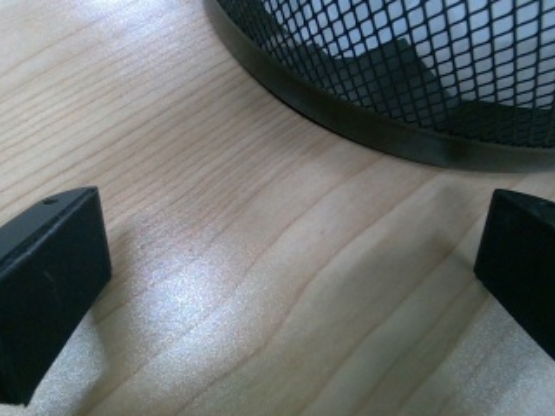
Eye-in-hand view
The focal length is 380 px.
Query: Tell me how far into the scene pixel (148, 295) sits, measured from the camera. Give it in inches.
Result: About 3.9 in from the camera.
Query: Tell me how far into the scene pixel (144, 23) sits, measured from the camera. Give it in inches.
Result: About 5.5 in from the camera.
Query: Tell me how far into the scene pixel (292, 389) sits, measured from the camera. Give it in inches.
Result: About 3.6 in from the camera.
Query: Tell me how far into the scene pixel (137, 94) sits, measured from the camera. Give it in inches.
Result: About 4.9 in from the camera.
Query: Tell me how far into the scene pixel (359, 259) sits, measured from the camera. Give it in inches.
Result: About 4.1 in from the camera.
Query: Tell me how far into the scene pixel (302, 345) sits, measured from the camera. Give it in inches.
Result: About 3.7 in from the camera.
